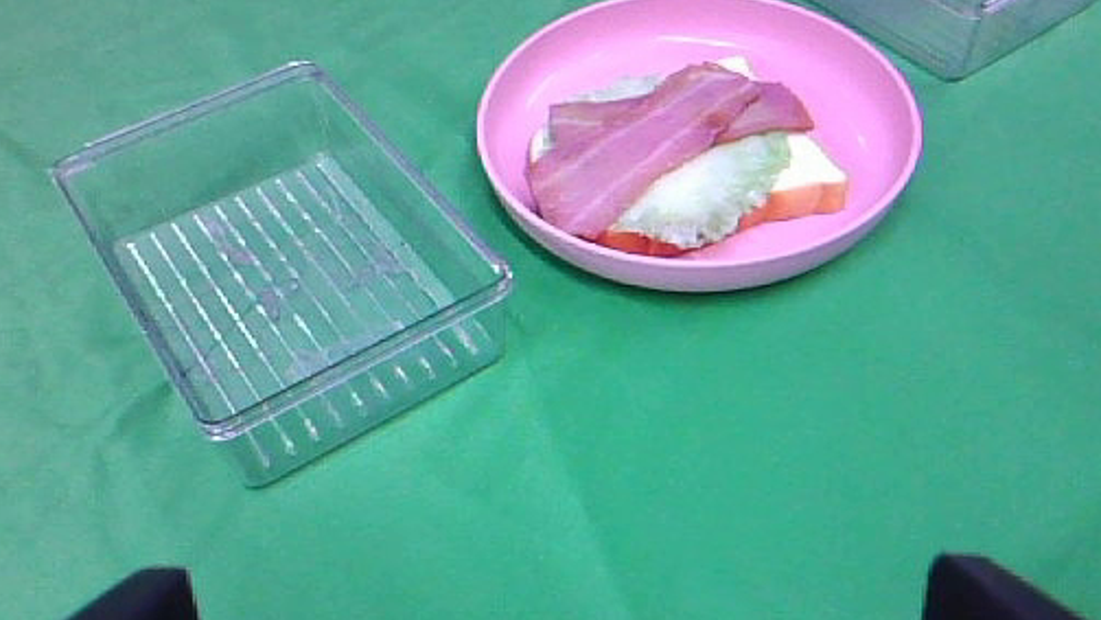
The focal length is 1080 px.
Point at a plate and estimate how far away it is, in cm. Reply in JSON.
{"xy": [640, 33], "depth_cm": 58.6}
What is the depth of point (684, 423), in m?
0.440
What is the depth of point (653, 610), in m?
0.388
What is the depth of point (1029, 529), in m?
0.403
